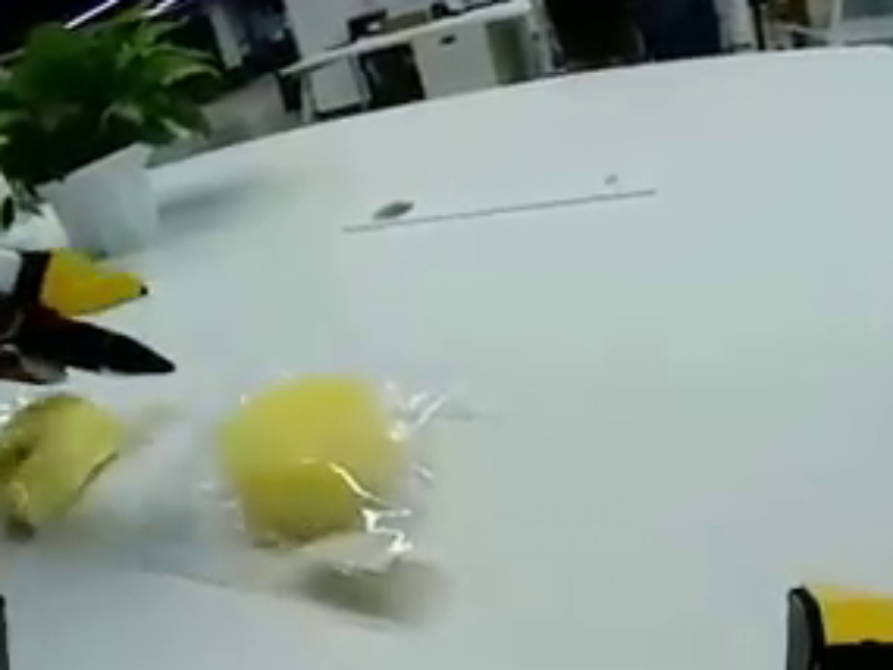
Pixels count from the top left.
### If you read the image row by row starting at the bottom edge, which of the round yellow silicone block near <311, 449> or the potted plant comes up first?
the round yellow silicone block

### In a 1x2 grid whose cells are indexed by decreasing x, which cell contains the potted plant, column 0 or column 1?
column 1

### Should a gripper that must stay clear of the potted plant avoid moving left from the round yellow silicone block near <311, 449>, as seen by the camera?
yes

### To blur out the round yellow silicone block near <311, 449> for privacy, which half of the image should I blur, left or right?
left

